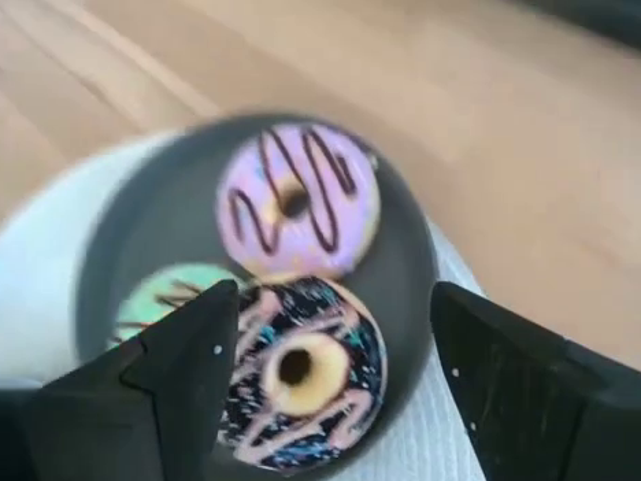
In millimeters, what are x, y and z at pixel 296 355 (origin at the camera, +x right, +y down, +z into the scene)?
(-10, 48, 187)

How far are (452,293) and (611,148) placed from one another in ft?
0.584

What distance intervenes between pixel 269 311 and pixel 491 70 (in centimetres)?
18.5

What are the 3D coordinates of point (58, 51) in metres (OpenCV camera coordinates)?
(-0.207, -0.149, 0.338)

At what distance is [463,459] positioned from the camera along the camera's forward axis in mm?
199

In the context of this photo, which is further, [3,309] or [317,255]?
[3,309]

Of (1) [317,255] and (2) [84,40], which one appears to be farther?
(2) [84,40]

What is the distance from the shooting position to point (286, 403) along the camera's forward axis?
180mm

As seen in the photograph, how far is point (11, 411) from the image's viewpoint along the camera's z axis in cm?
3.3

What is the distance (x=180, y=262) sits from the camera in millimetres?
255

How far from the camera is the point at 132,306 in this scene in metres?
0.225

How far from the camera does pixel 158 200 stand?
27.0cm

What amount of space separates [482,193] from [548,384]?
18.0cm

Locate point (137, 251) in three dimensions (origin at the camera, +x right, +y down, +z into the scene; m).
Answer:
(-0.111, 0.007, 0.264)

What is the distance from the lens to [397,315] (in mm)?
216

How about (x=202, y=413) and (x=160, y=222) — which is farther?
(x=160, y=222)

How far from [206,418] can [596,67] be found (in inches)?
10.23

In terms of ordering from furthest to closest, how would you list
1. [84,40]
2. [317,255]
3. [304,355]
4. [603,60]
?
[84,40]
[603,60]
[317,255]
[304,355]

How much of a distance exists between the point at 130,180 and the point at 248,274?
0.099 metres

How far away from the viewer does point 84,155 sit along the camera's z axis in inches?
11.88

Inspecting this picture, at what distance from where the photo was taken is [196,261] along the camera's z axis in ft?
0.829

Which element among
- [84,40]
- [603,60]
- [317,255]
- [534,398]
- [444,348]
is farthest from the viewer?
[84,40]

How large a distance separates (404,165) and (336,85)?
0.069 metres
